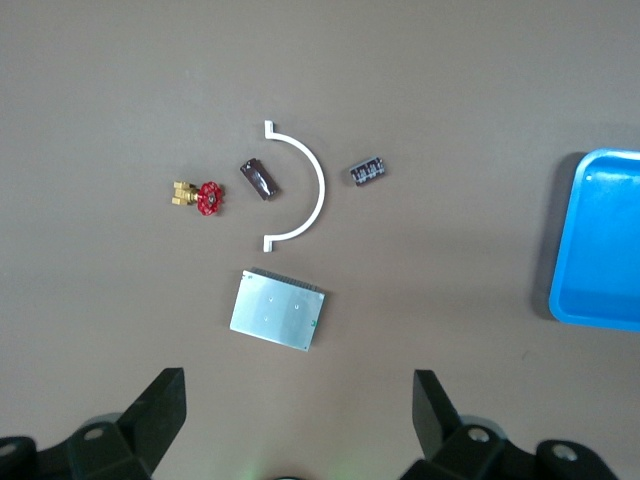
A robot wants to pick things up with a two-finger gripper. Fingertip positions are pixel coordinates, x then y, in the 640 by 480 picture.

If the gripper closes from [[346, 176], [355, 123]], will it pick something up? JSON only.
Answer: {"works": false, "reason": "slips"}

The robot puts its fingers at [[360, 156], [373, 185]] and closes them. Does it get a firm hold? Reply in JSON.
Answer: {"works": true}

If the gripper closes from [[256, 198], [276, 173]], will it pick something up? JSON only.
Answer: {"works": true}

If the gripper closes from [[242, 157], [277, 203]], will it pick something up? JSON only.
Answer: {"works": true}

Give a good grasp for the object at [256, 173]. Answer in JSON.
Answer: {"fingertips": [[249, 188], [273, 169]]}

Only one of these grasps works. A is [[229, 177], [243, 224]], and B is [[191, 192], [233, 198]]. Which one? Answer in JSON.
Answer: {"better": "B", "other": "misses"}

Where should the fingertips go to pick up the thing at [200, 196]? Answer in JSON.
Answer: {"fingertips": [[203, 175], [219, 221]]}

